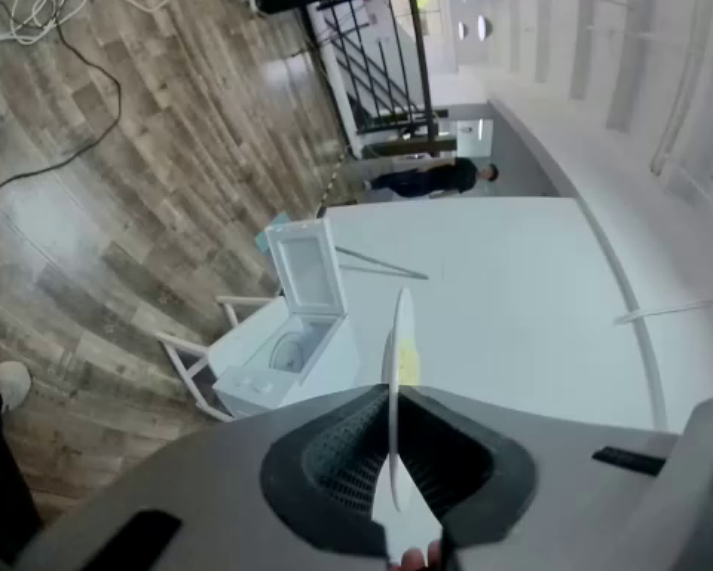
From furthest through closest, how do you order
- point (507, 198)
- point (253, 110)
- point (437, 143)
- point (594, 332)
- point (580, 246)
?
point (437, 143) > point (507, 198) > point (253, 110) > point (580, 246) > point (594, 332)

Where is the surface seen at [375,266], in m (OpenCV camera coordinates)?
(0.109, -0.111, 1.327)

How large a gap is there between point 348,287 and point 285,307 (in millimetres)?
482

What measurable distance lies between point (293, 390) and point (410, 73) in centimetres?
317.4

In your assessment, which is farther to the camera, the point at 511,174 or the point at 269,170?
the point at 511,174

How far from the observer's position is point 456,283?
1.10 m

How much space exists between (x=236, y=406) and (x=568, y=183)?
2369mm

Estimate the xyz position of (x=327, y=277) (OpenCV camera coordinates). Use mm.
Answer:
(-99, -28, 765)

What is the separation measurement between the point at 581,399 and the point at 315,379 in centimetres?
106.2

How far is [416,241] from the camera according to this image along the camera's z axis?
1.34 meters

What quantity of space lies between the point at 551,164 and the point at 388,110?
2085mm

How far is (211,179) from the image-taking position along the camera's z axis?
95.6 cm

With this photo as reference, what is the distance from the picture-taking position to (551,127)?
1699 mm

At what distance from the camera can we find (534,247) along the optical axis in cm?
105.4

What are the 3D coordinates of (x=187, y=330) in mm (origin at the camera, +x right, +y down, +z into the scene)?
(-736, 198, 875)

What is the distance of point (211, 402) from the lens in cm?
94.6

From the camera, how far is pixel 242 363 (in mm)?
678

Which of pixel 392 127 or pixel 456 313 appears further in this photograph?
pixel 392 127

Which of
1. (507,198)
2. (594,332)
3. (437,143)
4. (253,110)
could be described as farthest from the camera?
(437,143)

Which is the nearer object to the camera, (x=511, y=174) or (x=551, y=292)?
(x=551, y=292)

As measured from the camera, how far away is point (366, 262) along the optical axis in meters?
1.37

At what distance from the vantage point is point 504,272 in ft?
3.41

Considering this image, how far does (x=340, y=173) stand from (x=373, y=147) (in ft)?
1.76
